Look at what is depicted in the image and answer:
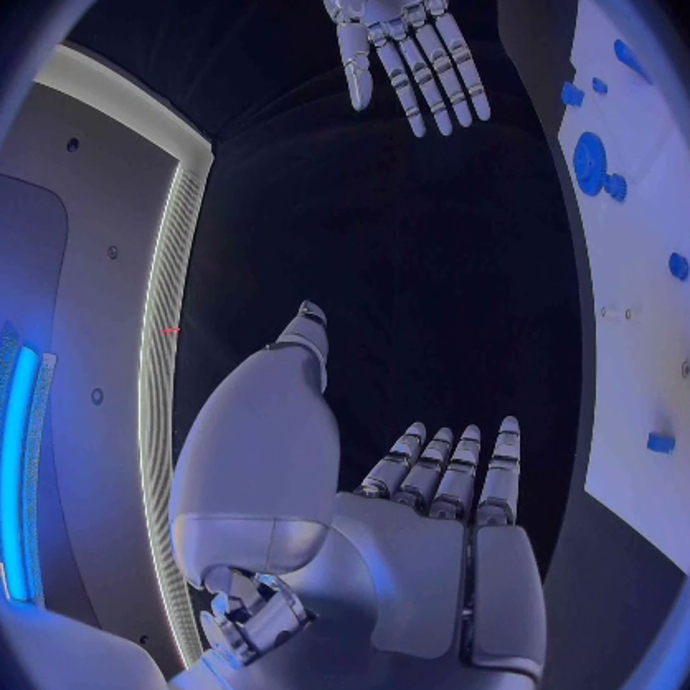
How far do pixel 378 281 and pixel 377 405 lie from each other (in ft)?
0.884

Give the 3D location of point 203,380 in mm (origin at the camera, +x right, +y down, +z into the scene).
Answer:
(-687, 128, 969)

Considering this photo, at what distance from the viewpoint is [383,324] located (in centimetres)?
59.4

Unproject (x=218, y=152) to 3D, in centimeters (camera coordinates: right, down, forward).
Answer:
(-92.9, -115.6, 130.8)

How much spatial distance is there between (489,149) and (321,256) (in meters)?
0.597

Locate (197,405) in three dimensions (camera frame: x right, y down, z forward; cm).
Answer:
(-74.5, 23.1, 97.8)

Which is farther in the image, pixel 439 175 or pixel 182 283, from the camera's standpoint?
pixel 182 283

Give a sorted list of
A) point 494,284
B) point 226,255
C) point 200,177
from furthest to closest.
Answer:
point 200,177
point 226,255
point 494,284

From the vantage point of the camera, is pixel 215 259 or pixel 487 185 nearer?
pixel 487 185

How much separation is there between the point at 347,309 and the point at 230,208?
90.2 cm

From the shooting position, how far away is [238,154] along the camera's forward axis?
1135 mm

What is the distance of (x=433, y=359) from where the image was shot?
0.524 meters

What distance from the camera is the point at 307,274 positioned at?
2.408 feet

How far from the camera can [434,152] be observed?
0.576 meters

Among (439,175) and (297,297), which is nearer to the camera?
(439,175)

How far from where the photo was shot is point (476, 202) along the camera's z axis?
1.667 ft

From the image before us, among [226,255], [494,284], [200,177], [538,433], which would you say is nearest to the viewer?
[538,433]

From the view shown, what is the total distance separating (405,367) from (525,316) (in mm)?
317

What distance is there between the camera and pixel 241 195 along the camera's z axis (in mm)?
1019

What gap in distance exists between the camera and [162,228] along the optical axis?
3.568ft

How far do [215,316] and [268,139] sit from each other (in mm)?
800

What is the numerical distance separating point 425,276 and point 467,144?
388mm

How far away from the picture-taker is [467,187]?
0.521 meters
